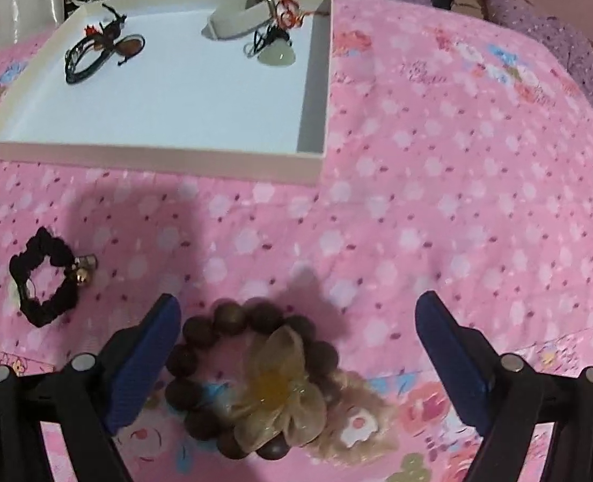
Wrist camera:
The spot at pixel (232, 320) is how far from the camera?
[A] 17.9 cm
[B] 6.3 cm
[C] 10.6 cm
A
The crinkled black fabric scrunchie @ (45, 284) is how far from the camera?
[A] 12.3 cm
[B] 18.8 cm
B
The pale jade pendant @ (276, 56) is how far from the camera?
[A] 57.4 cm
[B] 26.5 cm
B
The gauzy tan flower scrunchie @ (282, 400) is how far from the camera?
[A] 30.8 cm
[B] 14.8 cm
B
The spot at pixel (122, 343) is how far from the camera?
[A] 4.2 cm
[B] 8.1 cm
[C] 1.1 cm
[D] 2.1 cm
B
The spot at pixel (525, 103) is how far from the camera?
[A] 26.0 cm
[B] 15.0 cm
A
